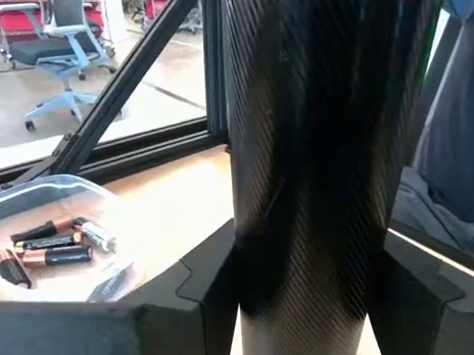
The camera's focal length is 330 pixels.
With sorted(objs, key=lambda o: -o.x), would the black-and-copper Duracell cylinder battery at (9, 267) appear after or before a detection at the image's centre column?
after
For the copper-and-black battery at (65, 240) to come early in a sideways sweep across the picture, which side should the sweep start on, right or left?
left
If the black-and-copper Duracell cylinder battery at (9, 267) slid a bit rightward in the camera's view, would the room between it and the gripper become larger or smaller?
smaller
